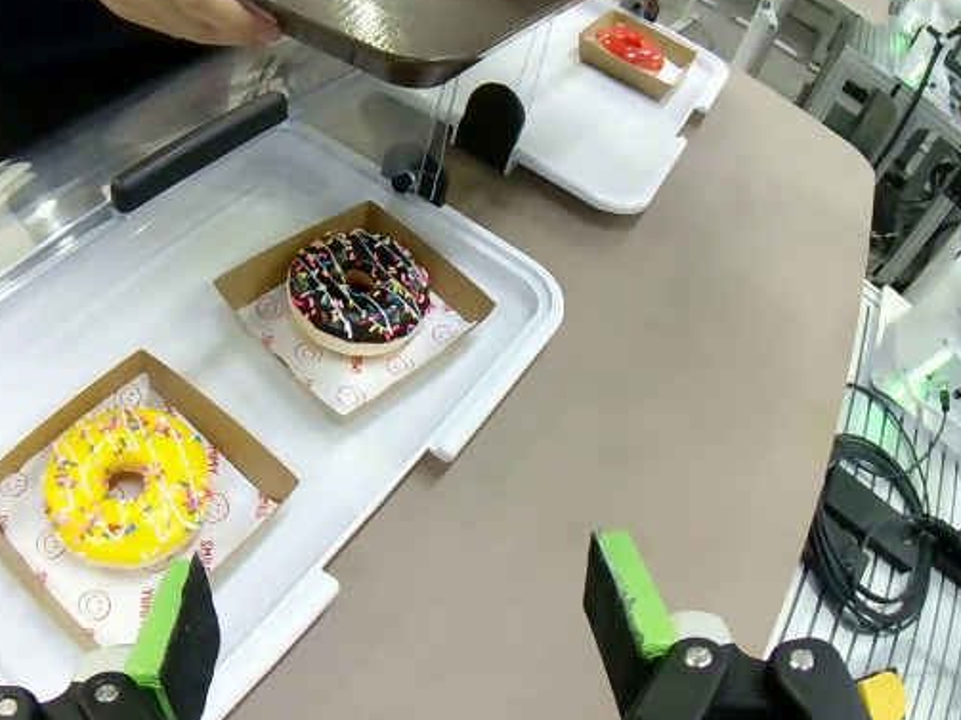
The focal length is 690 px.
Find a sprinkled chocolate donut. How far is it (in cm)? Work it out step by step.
Position in the image: (356, 285)
Edges: (314, 241), (404, 343)
Apparent size = sqrt((404 - 314)^2 + (343 - 241)^2) = 136 px
Actual size ≈ 9.2 cm
Distance = focal length * actual size / apparent size = 690 * 9.2 / 136 = 46.7 cm
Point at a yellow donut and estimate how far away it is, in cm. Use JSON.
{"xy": [109, 529], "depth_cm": 33.0}
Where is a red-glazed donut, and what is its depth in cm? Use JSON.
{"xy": [623, 41], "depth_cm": 75.0}
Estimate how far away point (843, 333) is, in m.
0.568
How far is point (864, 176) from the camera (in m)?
0.771
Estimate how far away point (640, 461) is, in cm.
45.0
